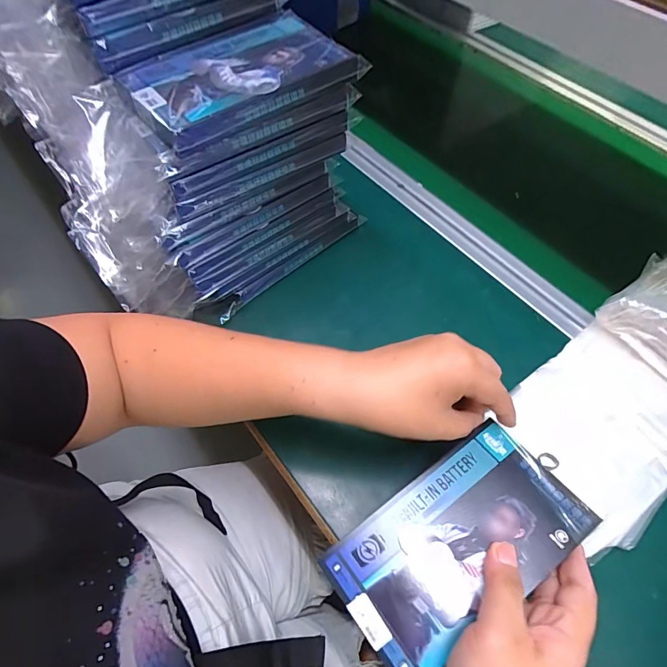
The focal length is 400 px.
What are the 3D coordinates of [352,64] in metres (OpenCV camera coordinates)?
(0.015, -0.211, 0.341)

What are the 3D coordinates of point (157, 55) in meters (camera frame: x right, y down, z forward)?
(-0.139, -0.217, 0.339)

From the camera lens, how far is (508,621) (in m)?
0.203

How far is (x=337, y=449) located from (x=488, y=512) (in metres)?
0.144

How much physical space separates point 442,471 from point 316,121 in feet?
0.974

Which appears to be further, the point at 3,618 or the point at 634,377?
the point at 634,377

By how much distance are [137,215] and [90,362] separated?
0.436 feet

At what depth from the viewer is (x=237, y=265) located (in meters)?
0.389

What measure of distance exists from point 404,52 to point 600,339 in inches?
22.58

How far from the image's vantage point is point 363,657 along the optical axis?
36.0 centimetres

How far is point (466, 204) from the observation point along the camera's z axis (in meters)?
0.537

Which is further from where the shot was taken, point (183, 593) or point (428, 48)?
point (428, 48)

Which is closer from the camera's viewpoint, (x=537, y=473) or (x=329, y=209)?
(x=537, y=473)

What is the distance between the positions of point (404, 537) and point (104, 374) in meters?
0.234

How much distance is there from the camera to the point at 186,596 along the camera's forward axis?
291 mm

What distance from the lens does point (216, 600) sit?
0.304m

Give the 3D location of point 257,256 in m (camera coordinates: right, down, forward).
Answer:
(-0.074, -0.072, 0.399)

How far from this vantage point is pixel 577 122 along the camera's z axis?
611 mm

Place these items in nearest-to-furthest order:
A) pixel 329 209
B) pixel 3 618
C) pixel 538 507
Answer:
pixel 3 618 < pixel 538 507 < pixel 329 209

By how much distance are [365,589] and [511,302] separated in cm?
31.5

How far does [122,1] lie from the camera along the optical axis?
31.9cm

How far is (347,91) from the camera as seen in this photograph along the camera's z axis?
1.157 feet

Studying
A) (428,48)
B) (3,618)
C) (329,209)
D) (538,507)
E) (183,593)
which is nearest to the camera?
(3,618)
